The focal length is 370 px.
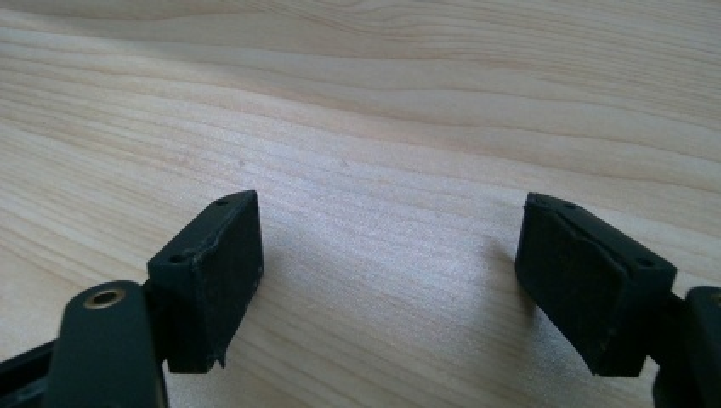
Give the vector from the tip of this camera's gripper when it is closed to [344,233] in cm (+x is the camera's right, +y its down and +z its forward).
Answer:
(-1.3, 0.2, -0.3)

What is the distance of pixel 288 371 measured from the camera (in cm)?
9.2

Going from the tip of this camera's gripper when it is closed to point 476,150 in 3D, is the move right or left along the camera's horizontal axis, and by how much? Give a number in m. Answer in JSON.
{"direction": "right", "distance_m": 0.030}

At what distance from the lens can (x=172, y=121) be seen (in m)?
0.129

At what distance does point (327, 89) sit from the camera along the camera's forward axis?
13.6 centimetres

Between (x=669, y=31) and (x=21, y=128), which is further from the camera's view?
(x=669, y=31)

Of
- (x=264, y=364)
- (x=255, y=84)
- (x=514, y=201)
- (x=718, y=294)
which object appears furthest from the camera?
(x=255, y=84)

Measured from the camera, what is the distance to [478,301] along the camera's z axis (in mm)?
100

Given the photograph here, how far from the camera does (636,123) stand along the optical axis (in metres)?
0.130

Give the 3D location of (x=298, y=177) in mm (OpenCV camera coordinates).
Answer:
(-20, -8, 118)

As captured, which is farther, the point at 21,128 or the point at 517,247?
the point at 21,128

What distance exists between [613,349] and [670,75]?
131 millimetres

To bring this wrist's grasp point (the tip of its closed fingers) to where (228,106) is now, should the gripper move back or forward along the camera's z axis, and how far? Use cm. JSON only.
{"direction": "forward", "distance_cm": 2.0}

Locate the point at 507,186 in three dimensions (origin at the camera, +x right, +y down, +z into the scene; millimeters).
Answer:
(47, -6, 117)

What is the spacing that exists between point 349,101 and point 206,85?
54mm

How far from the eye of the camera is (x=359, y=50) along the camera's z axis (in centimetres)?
14.6

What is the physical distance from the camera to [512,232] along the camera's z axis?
110 millimetres

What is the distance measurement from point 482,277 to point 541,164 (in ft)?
0.152

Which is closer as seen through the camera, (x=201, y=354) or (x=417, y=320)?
(x=201, y=354)

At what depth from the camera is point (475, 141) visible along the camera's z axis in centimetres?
12.5

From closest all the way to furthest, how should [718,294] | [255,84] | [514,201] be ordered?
[718,294], [514,201], [255,84]

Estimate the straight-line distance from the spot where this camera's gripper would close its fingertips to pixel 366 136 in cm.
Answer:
3.3

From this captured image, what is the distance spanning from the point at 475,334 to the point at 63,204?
0.418 feet

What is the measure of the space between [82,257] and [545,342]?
0.130m

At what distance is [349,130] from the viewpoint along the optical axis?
12.7 cm

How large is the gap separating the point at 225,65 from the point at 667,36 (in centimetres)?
18.0

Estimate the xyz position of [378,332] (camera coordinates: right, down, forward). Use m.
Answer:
(0.005, 0.034, 0.096)
